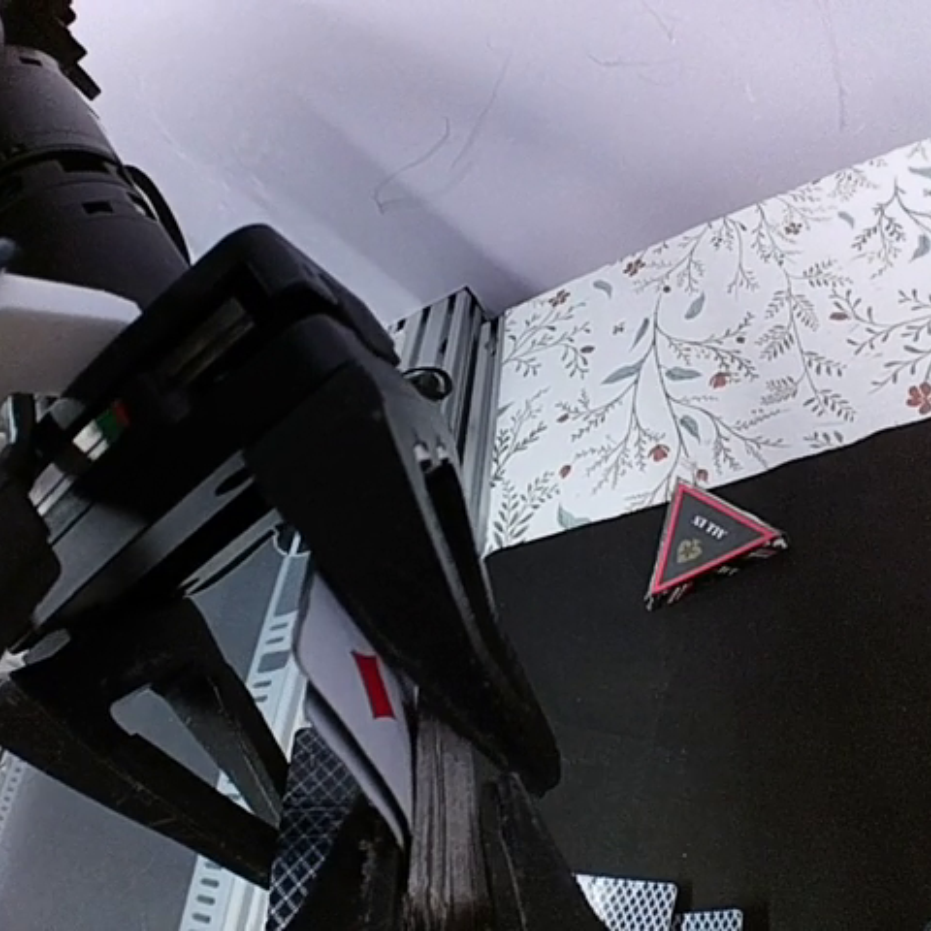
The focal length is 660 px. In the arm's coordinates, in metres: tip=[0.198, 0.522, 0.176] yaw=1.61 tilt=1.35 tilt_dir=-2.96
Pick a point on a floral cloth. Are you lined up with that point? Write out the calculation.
Floral cloth: at (871, 299)
Spot straight below the gripper: (443, 800)
Offset right in the picture ≈ 0.190 m
Offset up in the picture ≈ 0.251 m
Picture right, in the arm's axes = (cos(yaw), sin(yaw)) = (cos(1.61), sin(1.61)) = (-0.039, 0.999)
Picture up, in the arm's axes = (-sin(yaw), cos(yaw)) = (-0.999, -0.039)
Move = offset right × picture right + offset up × picture up = 0.190 × (-0.039, 0.999) + 0.251 × (-0.999, -0.039) = (-0.258, 0.180) m
Goal = tip + move = (0.198, 0.522) + (-0.258, 0.180) = (-0.060, 0.702) m
Distance to move = √((-0.258)² + 0.180²) = 0.315 m
Lined up (within 0.02 m)? 0.315 ≥ 0.02, so no
